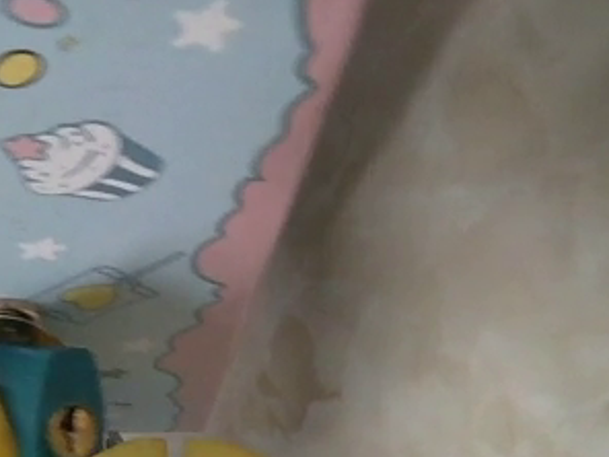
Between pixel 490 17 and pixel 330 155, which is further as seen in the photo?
pixel 330 155

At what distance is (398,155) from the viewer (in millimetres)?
179

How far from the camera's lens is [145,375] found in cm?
15.0

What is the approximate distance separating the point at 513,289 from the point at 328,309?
6.4cm

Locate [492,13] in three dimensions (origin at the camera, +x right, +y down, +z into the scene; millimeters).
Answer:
(33, -39, 151)

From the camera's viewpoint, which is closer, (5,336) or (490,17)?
(5,336)

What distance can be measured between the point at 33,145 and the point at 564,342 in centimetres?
10.0

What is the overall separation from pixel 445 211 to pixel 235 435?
135mm

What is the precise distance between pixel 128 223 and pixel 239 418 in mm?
173

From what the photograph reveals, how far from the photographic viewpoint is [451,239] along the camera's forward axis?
16.9cm

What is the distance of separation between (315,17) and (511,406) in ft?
0.349

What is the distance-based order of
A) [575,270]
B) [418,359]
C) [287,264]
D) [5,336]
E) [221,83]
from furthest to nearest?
[287,264]
[418,359]
[575,270]
[5,336]
[221,83]

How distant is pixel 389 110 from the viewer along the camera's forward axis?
0.179m

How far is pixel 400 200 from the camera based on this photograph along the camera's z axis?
7.12 inches

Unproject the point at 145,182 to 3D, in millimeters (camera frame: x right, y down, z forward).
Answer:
(-20, -6, 99)

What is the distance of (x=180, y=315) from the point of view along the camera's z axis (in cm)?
13.2

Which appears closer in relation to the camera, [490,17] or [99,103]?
[99,103]

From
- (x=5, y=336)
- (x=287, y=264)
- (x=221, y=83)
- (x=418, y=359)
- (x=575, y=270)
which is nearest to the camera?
(x=221, y=83)

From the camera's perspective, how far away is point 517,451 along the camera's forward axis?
164mm

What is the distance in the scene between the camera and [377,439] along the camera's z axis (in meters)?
0.202

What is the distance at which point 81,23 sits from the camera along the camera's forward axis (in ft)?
0.248

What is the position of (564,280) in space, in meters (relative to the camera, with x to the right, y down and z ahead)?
(0.044, 0.009, 0.147)
